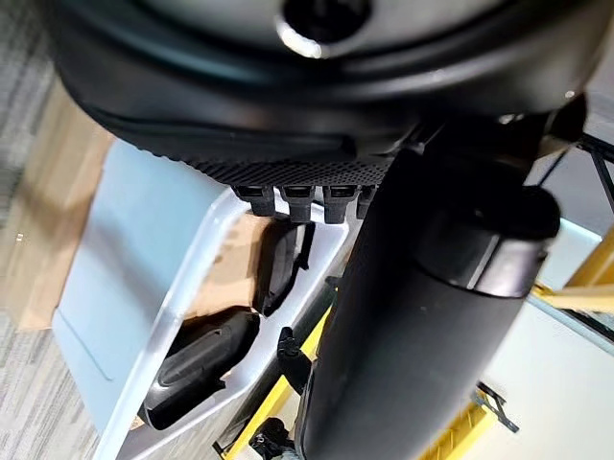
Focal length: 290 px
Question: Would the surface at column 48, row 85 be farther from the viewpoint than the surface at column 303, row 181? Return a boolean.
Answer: True

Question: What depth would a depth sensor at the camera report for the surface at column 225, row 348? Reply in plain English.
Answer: About 581 millimeters.

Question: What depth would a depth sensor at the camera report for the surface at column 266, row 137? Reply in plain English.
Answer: Roughly 60 millimeters from the viewpoint.

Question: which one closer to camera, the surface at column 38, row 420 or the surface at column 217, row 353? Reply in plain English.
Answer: Should be the surface at column 217, row 353.

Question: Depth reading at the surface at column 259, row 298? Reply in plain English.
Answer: Close to 631 millimeters.

